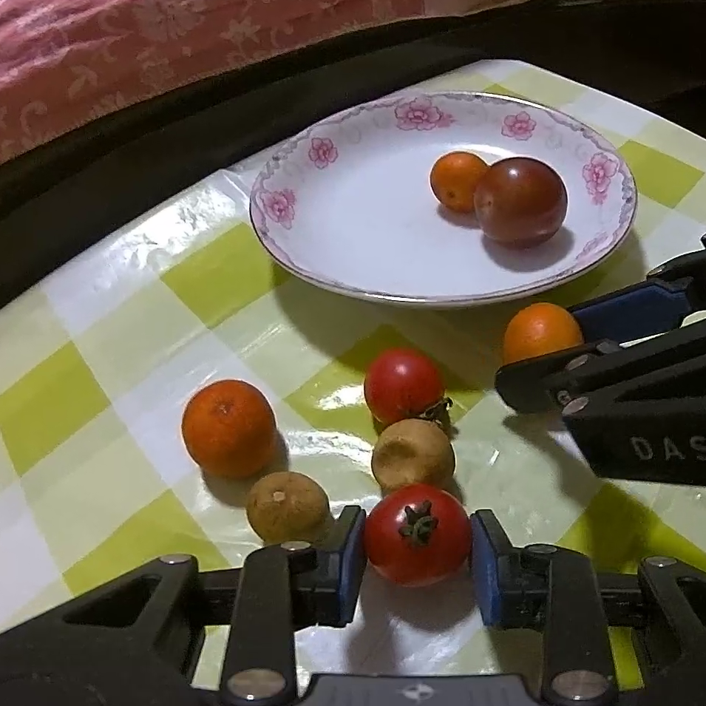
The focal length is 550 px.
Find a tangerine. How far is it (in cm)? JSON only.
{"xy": [228, 427], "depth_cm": 17.4}
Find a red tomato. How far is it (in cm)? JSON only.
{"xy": [417, 534], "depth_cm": 13.3}
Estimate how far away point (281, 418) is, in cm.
20.6
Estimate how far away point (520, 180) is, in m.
0.222
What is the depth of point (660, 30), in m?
0.532
